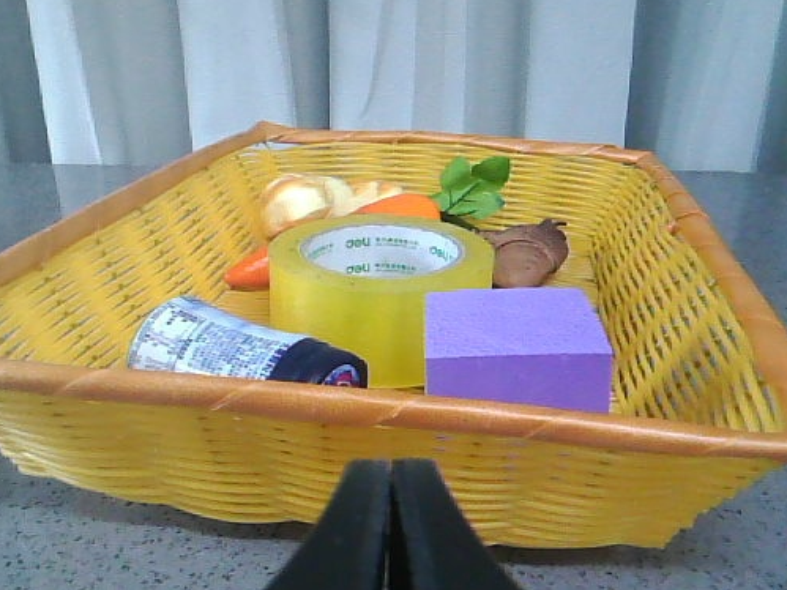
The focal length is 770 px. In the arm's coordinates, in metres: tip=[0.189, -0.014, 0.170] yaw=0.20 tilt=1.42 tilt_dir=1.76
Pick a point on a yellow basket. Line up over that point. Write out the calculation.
Yellow basket: pixel (18, 346)
Going straight down, the gripper lands: below the picture
Gap right in the picture ≈ -0.139 m
Gap up in the picture ≈ 0.164 m
Picture right, in the arm's axes = (cos(yaw), sin(yaw)) = (cos(0.20), sin(0.20)) = (0.980, 0.199)
Picture up, in the arm's axes = (-sin(yaw), cos(yaw)) = (-0.199, 0.980)
Move = gap right · picture right + gap up · picture up = -0.139 · (0.980, 0.199) + 0.164 · (-0.199, 0.980) = (-0.169, 0.133) m
New position = tip + move = (0.189, -0.014) + (-0.169, 0.133) = (0.020, 0.119) m
Length of the move = √((-0.169)² + 0.133²) = 0.215 m
Already lined up (within 0.02 m)? 0.215 ≥ 0.02, so no
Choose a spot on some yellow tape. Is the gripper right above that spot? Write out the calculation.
Yellow tape: pixel (354, 281)
Going straight down, the gripper lands: below the picture
Gap right in the picture ≈ -0.016 m
Gap up in the picture ≈ 0.217 m
Picture right, in the arm's axes = (cos(yaw), sin(yaw)) = (cos(0.20), sin(0.20)) = (0.980, 0.199)
Picture up, in the arm's axes = (-sin(yaw), cos(yaw)) = (-0.199, 0.980)
Move = gap right · picture right + gap up · picture up = -0.016 · (0.980, 0.199) + 0.217 · (-0.199, 0.980) = (-0.059, 0.209) m
New position = tip + move = (0.189, -0.014) + (-0.059, 0.209) = (0.130, 0.195) m
Length of the move = √((-0.059)² + 0.209²) = 0.217 m
Lined up (within 0.02 m)? 0.217 ≥ 0.02, so no
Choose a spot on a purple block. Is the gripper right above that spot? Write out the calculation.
Purple block: pixel (518, 344)
Going straight down, the gripper lands: below the picture
Gap right in the picture ≈ 0.041 m
Gap up in the picture ≈ 0.139 m
Picture right, in the arm's axes = (cos(yaw), sin(yaw)) = (cos(0.20), sin(0.20)) = (0.980, 0.199)
Picture up, in the arm's axes = (-sin(yaw), cos(yaw)) = (-0.199, 0.980)
Move = gap right · picture right + gap up · picture up = 0.041 · (0.980, 0.199) + 0.139 · (-0.199, 0.980) = (0.013, 0.144) m
New position = tip + move = (0.189, -0.014) + (0.013, 0.144) = (0.202, 0.130) m
Length of the move = √(0.013² + 0.144²) = 0.145 m
Lined up (within 0.02 m)? 0.145 ≥ 0.02, so no
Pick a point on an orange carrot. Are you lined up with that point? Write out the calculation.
Orange carrot: pixel (248, 275)
Going straight down, the gripper lands: below the picture
Gap right in the picture ≈ -0.080 m
Gap up in the picture ≈ 0.312 m
Picture right, in the arm's axes = (cos(yaw), sin(yaw)) = (cos(0.20), sin(0.20)) = (0.980, 0.199)
Picture up, in the arm's axes = (-sin(yaw), cos(yaw)) = (-0.199, 0.980)
Move = gap right · picture right + gap up · picture up = -0.080 · (0.980, 0.199) + 0.312 · (-0.199, 0.980) = (-0.140, 0.290) m
New position = tip + move = (0.189, -0.014) + (-0.140, 0.290) = (0.049, 0.276) m
Length of the move = √((-0.140)² + 0.290²) = 0.322 m
Lined up (within 0.02 m)? 0.322 ≥ 0.02, so no
